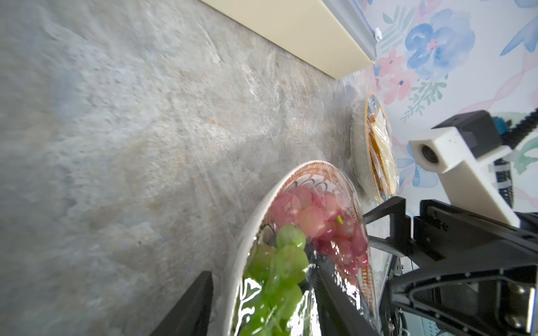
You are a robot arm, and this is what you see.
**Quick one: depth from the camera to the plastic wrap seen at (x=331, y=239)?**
Roughly 5.6 inches.

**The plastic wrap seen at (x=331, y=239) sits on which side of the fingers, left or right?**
Confirmed: right.

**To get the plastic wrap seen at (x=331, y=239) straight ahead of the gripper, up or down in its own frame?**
Shift down.

